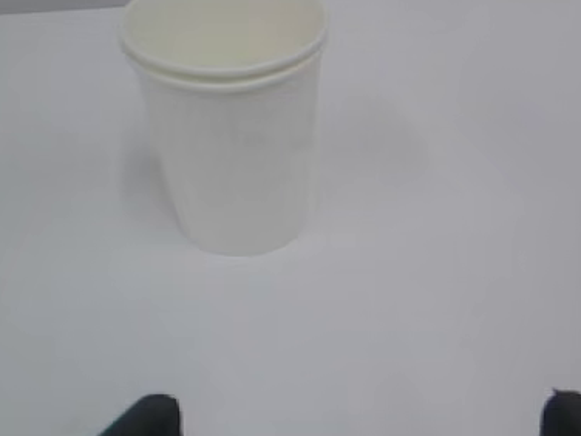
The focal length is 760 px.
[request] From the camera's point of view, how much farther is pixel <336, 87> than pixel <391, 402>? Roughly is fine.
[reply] 161 millimetres
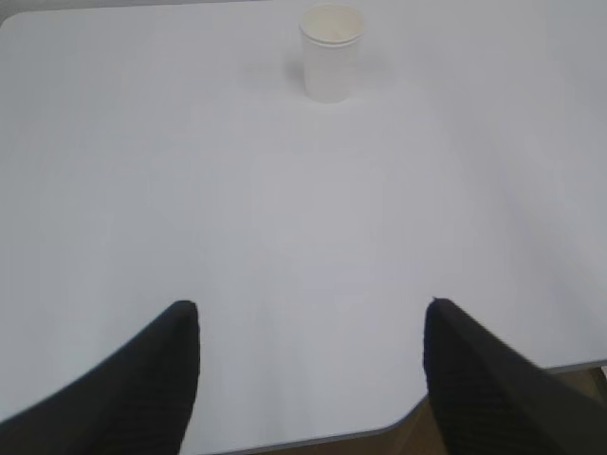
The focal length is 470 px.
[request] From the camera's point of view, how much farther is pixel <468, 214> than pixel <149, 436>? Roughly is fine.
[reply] 366 millimetres
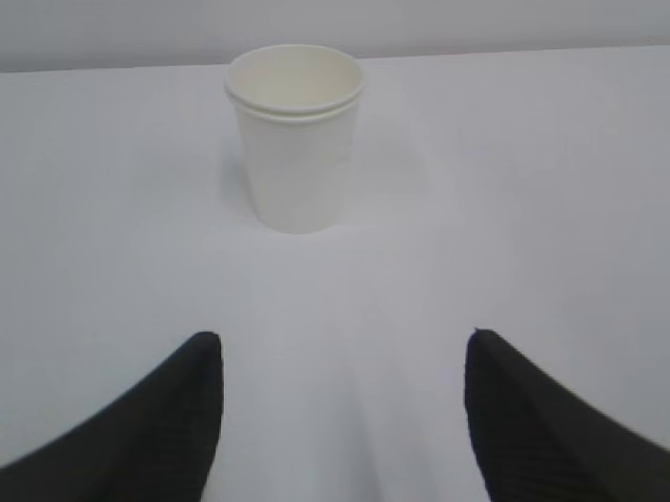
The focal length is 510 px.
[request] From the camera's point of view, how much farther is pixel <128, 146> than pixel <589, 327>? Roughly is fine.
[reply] 113 millimetres
